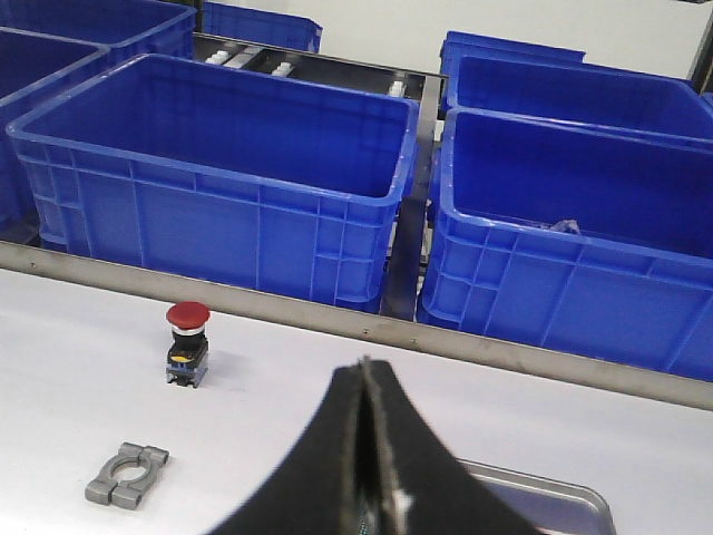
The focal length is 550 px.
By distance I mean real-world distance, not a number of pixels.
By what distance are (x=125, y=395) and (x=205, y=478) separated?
4.93 inches

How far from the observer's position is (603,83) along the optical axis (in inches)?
40.08

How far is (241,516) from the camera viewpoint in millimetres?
66

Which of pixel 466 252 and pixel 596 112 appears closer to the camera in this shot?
pixel 466 252

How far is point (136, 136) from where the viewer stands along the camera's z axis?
0.82 meters

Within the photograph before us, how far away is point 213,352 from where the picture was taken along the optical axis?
0.58 meters

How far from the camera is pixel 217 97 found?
832mm

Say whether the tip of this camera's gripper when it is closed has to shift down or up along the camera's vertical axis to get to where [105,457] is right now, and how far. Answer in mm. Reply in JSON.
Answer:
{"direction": "down", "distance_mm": 132}

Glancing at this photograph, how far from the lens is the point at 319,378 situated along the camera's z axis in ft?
1.85

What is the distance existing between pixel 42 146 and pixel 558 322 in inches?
22.60

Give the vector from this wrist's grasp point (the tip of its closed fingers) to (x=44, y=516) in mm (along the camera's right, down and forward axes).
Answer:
(-224, 155, 278)

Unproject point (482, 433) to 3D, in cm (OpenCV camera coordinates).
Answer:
(12.4, 17.0, 52.8)

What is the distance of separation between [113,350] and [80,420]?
98mm

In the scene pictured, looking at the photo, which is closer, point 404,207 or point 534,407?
point 534,407

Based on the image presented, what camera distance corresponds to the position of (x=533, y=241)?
540 mm

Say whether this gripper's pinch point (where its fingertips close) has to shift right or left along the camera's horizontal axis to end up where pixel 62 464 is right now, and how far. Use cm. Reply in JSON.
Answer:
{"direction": "left", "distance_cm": 23.2}

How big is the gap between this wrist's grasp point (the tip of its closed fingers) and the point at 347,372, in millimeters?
11

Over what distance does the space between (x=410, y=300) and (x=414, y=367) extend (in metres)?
0.08

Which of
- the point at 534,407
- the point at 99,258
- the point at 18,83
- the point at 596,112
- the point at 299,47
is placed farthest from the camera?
the point at 299,47

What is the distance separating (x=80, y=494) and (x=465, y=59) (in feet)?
3.04

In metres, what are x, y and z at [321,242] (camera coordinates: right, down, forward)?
(-0.034, -0.013, 0.587)

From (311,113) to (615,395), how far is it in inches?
21.59

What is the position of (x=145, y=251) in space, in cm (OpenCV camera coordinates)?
(-24.1, -0.4, 63.9)

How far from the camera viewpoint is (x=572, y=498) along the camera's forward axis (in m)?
0.47

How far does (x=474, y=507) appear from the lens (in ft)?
0.21

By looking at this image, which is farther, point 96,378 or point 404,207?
point 404,207

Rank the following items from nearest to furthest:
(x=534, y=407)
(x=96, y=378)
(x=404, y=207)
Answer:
(x=96, y=378) < (x=534, y=407) < (x=404, y=207)
